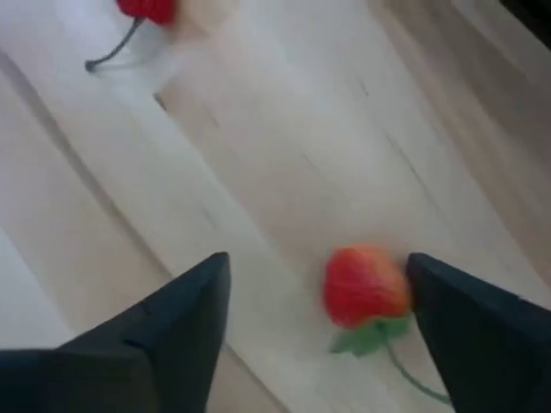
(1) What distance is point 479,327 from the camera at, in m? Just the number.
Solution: 0.072
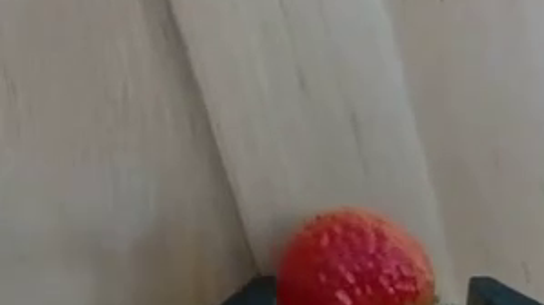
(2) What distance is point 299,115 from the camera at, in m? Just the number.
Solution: 0.112
